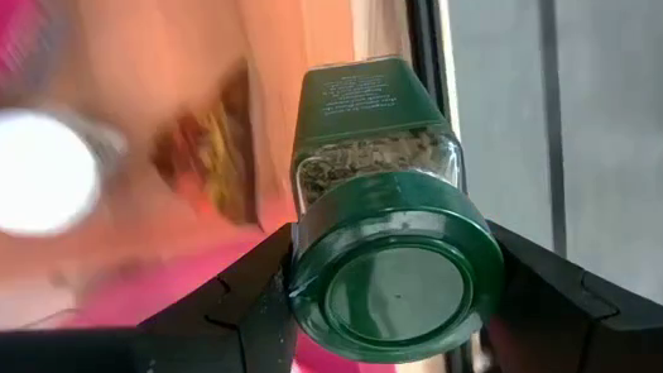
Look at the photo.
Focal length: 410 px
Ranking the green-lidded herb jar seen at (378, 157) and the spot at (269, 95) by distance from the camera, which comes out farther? the spot at (269, 95)
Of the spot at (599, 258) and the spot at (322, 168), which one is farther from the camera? the spot at (599, 258)
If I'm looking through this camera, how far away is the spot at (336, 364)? 13.9 in
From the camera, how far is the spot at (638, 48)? 67.2 in
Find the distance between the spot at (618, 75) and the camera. 66.4 in
